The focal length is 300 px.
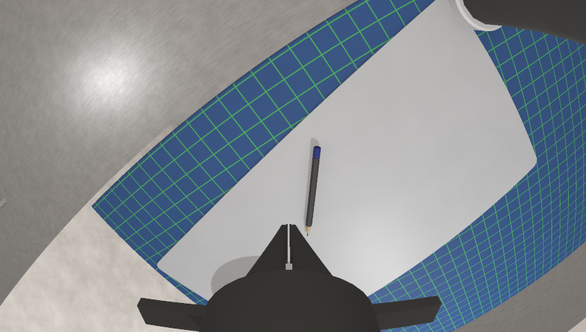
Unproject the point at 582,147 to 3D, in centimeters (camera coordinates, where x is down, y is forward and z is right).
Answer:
(-3.3, 35.2, 52.8)

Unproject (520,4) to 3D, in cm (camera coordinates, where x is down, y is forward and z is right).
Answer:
(-13.2, 16.5, 18.6)

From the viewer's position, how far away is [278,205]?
1.296 feet

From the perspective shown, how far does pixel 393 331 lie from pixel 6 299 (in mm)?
766

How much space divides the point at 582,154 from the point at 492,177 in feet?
0.78

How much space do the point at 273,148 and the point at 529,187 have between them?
16.92 inches

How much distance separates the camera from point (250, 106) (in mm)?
338

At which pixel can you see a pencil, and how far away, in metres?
[312,187], 0.373 metres

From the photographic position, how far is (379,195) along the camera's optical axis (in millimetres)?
388

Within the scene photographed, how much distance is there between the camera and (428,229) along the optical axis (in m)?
0.42

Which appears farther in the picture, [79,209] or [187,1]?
[79,209]

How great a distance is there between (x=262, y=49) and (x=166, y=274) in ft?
2.79

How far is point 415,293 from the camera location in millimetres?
486

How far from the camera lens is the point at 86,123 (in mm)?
1150

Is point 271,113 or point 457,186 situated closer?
point 271,113

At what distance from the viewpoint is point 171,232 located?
422 mm

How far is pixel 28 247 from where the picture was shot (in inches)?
61.22

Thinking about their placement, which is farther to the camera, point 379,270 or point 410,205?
point 379,270
